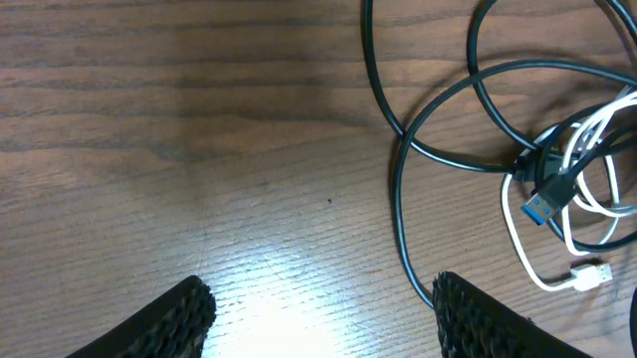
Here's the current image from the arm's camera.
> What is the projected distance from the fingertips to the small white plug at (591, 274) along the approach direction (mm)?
About 90 mm.
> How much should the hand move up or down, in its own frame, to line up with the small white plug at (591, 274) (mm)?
Down by 76 mm.
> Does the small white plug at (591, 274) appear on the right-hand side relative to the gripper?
yep
